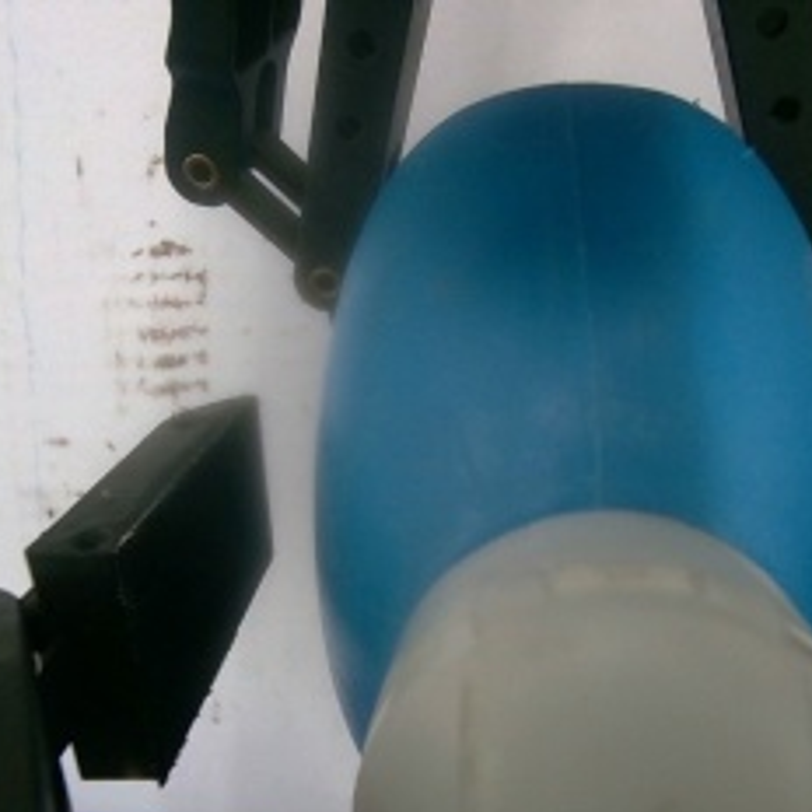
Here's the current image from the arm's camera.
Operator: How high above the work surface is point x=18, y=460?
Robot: Relative to the work surface, the height of point x=18, y=460 is 0.0 inches.
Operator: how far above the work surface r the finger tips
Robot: To bring its tips level with the work surface, the hand must descend 7.6 inches.
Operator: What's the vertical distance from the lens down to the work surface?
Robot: The camera is 11.9 inches above the work surface.
